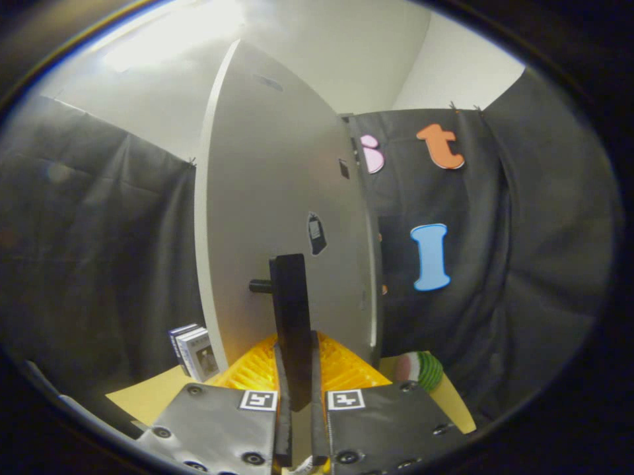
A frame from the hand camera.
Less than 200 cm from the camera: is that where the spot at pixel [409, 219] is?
Yep.
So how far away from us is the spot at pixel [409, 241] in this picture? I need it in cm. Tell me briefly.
It's 81.6 cm away.
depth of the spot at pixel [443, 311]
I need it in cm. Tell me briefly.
Looks like 73.6 cm.
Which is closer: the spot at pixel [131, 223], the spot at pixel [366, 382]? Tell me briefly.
The spot at pixel [366, 382] is closest.
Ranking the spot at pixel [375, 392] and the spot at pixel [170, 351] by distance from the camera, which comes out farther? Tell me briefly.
The spot at pixel [170, 351].
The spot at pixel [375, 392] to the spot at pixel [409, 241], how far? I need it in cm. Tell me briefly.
Around 83.3 cm.
